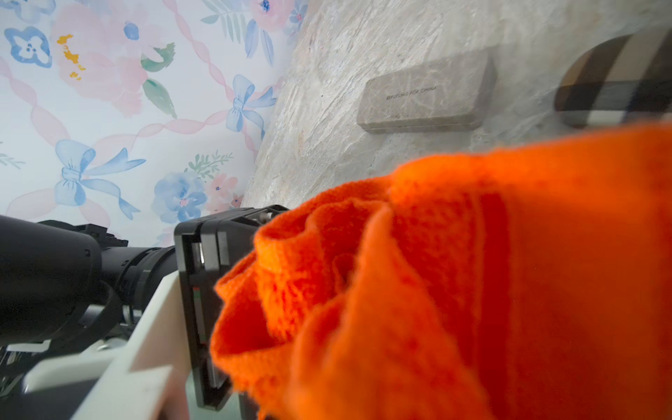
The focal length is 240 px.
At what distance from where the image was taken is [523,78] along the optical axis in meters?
0.237

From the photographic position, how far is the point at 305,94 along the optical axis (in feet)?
1.816

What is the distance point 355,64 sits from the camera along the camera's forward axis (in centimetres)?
43.8

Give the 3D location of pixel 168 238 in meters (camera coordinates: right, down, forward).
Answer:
(-0.440, 0.076, 0.678)

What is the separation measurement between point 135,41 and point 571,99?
0.739 m

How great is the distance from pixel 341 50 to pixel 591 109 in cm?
41.5

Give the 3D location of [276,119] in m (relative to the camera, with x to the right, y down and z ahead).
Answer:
(-0.123, -0.232, 0.642)

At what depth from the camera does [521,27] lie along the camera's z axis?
9.71 inches

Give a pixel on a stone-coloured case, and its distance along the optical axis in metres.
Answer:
(426,95), 0.277 metres

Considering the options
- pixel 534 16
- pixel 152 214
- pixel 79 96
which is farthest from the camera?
pixel 152 214

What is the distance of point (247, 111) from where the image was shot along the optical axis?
27.28 inches

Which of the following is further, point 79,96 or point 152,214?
point 152,214

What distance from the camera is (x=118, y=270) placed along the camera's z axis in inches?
6.05

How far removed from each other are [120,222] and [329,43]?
2.137 feet

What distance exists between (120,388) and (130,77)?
0.679 meters

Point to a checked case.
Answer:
[615, 83]

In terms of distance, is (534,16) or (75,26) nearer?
(534,16)

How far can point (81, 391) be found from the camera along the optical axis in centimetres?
6.0

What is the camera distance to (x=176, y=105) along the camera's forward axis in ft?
1.940
